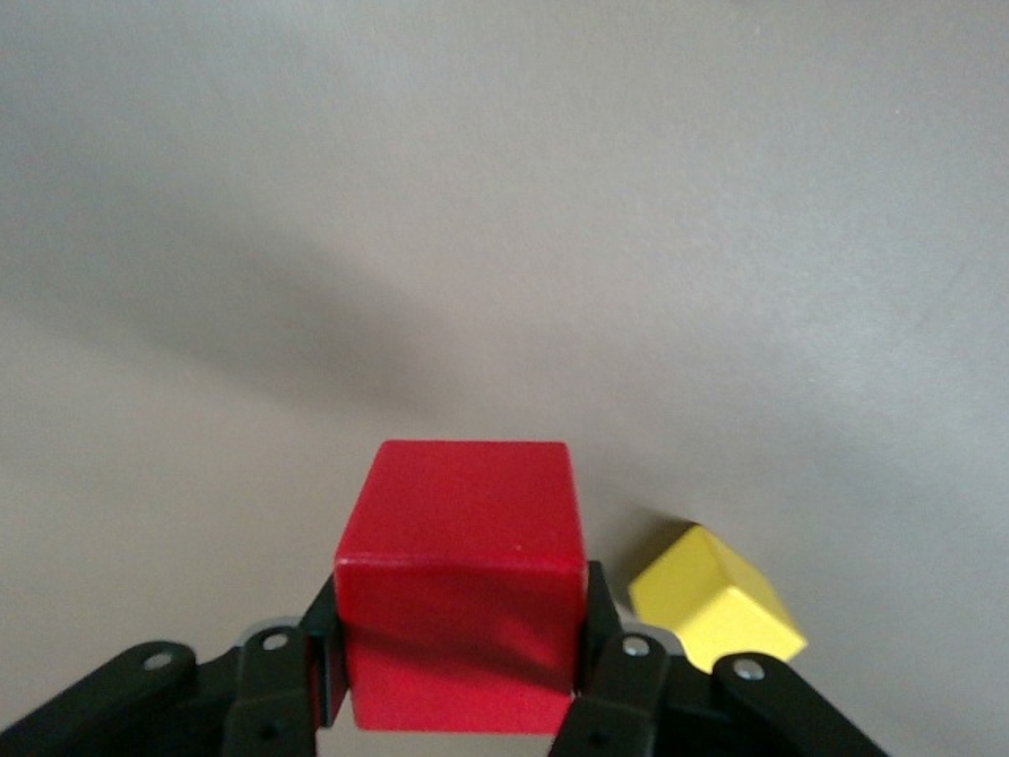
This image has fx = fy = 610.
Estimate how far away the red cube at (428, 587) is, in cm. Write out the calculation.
Physical size ≈ 4.9 cm
Edges: (335, 587), (585, 587)
Apparent size = 585 - 335 = 250 px
Depth = focal length * physical size / apparent size = 610 * 4.9 / 250 = 12.0 cm
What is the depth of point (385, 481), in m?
0.142
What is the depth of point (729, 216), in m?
0.256
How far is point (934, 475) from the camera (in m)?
0.293
